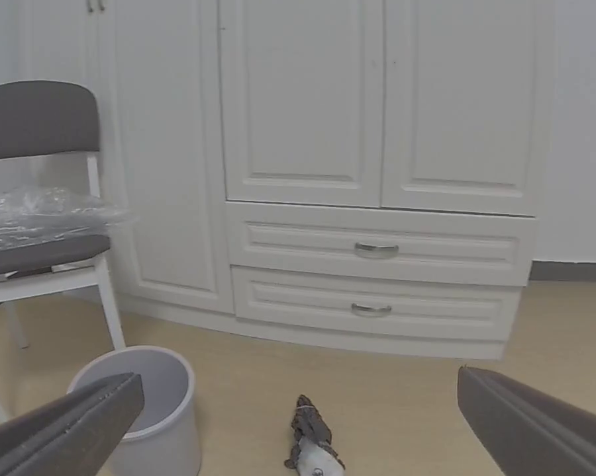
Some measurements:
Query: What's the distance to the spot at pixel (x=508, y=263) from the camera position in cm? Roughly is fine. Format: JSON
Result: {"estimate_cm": 78}
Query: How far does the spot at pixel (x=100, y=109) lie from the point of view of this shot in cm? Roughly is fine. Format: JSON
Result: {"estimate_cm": 88}
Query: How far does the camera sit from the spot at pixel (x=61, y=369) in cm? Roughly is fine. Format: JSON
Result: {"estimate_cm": 85}
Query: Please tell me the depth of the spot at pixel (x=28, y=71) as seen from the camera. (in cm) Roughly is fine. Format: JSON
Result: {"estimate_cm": 90}
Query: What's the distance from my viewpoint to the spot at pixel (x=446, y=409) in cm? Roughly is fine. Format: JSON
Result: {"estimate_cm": 77}
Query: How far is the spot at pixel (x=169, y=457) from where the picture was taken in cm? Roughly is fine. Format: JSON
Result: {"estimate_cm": 51}
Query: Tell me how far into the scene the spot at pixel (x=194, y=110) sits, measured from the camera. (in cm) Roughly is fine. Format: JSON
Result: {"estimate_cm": 83}
